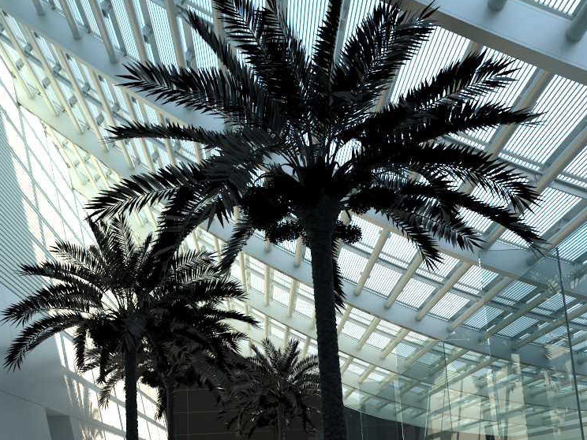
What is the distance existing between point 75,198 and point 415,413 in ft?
75.0

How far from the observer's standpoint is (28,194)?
19.4 m

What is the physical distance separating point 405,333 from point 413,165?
583 inches

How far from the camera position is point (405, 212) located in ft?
31.0

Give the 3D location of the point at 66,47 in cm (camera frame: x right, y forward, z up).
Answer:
(-478, 1530, 356)

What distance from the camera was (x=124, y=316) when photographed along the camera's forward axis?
12889 mm

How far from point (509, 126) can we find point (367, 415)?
4.60 meters

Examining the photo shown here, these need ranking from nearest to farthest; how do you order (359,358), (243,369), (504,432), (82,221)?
(504,432) → (243,369) → (359,358) → (82,221)

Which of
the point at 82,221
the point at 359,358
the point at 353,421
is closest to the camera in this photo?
the point at 353,421

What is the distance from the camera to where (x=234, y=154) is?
670 cm

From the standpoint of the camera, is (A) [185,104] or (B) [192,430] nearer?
(A) [185,104]

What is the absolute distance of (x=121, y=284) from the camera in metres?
13.1

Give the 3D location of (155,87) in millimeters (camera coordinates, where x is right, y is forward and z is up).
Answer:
(-1510, 7849, 1416)

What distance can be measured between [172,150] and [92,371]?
7.67m

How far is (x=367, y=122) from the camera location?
8.24m

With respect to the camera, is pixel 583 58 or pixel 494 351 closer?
pixel 494 351

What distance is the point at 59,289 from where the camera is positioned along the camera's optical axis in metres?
13.3

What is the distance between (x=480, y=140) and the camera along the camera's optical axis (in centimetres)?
1154

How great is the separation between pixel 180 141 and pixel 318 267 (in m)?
10.7

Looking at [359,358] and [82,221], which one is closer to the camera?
[359,358]

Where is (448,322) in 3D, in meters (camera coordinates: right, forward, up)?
(4.48, 19.77, -2.93)

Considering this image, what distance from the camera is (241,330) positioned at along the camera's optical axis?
3163 cm

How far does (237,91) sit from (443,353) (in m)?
3.39
